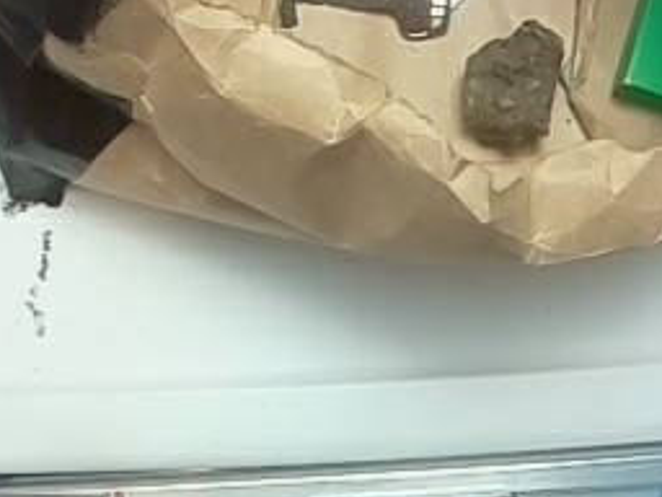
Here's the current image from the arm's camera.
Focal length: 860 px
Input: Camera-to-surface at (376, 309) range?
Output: 287 mm
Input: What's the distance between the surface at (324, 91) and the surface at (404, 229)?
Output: 37 mm
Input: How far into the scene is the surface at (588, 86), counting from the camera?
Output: 294 mm
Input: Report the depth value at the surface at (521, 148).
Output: 293 mm
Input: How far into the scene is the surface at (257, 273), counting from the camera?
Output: 285 mm
